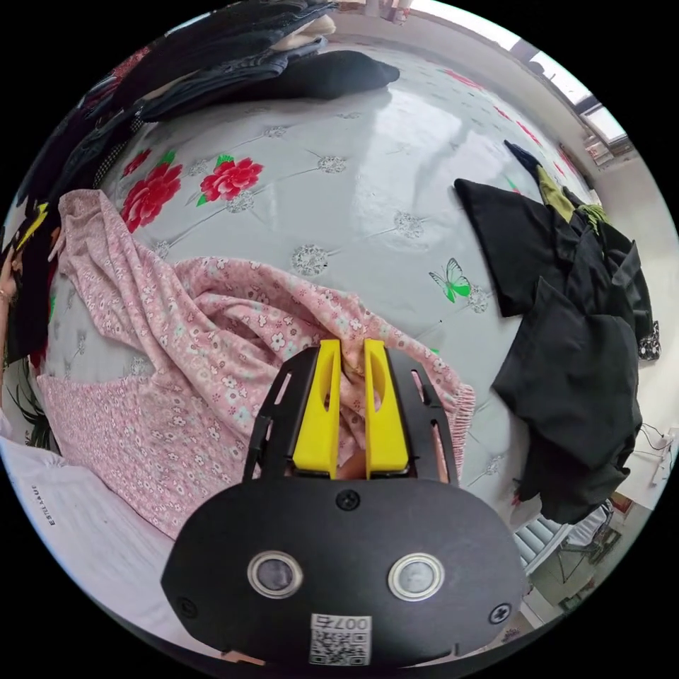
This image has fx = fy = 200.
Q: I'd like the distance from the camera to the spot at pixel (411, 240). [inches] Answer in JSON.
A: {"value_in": 7}
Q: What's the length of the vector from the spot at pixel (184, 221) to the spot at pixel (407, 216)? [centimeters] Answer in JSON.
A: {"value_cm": 27}
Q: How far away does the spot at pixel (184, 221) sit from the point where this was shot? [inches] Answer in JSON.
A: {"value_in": 7}
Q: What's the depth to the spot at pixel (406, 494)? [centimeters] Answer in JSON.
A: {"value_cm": 4}
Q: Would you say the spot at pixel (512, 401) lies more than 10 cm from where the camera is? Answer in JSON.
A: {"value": true}
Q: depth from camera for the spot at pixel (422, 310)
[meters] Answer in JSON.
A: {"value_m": 0.19}
